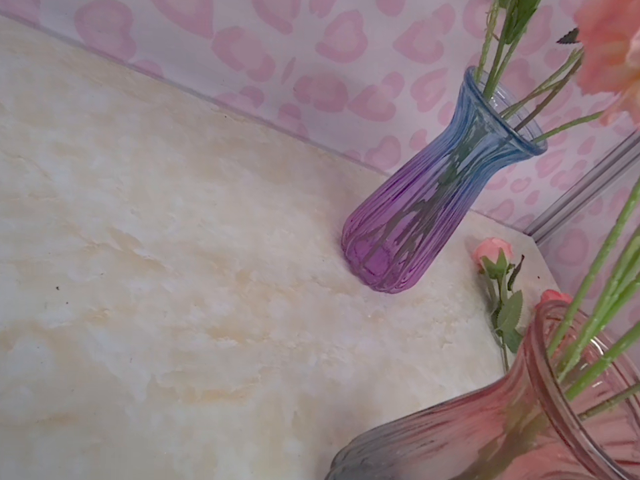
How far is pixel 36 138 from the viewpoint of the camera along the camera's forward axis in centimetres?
40.8

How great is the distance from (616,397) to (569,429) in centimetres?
7.2

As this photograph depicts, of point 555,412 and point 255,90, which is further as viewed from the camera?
point 255,90

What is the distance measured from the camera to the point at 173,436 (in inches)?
12.04

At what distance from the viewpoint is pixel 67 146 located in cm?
42.0

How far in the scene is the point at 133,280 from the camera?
0.37 metres

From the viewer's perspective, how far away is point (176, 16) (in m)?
0.54

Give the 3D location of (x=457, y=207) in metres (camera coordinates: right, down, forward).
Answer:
(0.141, -0.029, 0.449)

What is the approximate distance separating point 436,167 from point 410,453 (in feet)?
0.87

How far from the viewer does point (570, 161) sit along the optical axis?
788 millimetres

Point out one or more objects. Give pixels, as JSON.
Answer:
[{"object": "pink-to-grey glass vase", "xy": [476, 468]}]

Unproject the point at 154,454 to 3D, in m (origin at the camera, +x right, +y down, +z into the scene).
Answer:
(-0.105, 0.131, 0.293)

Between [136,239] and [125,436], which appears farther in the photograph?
[136,239]

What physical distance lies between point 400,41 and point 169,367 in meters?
0.46

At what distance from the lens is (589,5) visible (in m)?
0.12

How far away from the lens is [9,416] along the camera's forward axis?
0.893ft

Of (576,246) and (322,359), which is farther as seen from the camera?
(576,246)

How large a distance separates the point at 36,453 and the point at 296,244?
0.28 m
